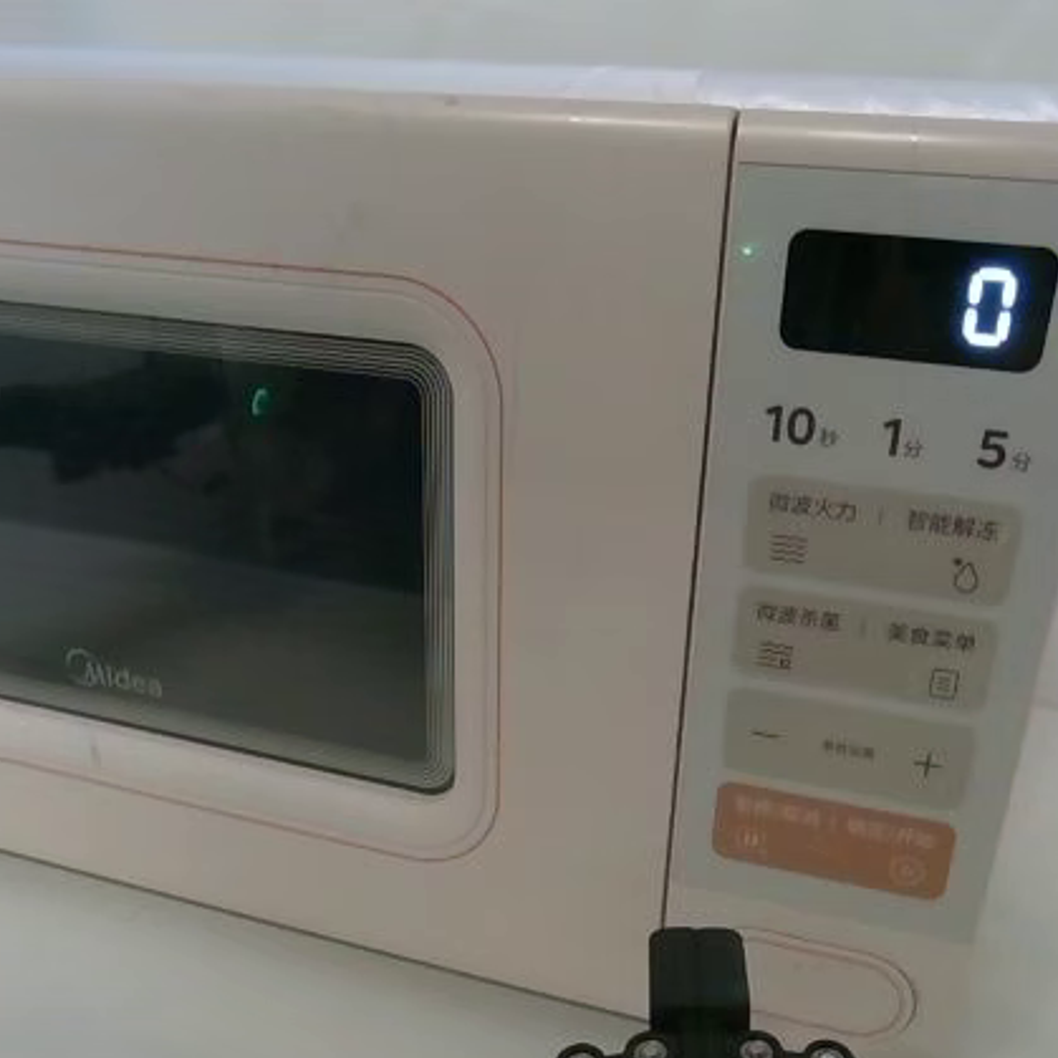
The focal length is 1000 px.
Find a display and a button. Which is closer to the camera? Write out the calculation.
Display: at (922, 301), depth ~ 20.0 cm
Button: at (837, 988), depth ~ 26.4 cm
Compare the depths: 20.0 < 26.4
Closer to the camera: display
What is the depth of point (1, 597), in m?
0.30
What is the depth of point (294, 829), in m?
0.30
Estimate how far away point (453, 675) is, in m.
0.27
